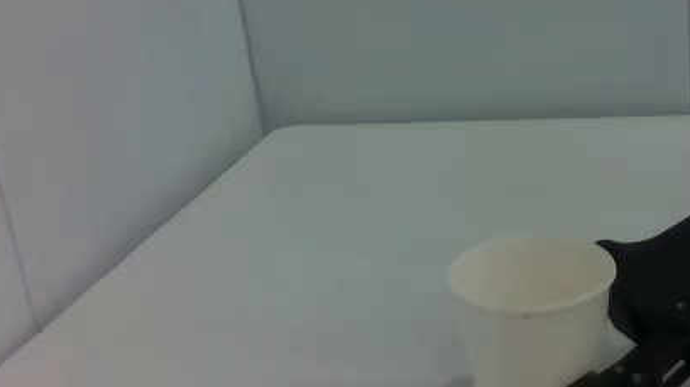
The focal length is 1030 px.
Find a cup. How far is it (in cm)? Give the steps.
Position in the image: (533, 342)
Opposite edges: (465, 348), (602, 348)
Apparent size = 602 - 465 = 137 px
Real size ≈ 5.7 cm
Depth = focal length · real size / apparent size = 1030 · 5.7 / 137 = 42.9 cm
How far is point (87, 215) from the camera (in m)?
0.683
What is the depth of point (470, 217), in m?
0.718
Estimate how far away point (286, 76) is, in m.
0.947
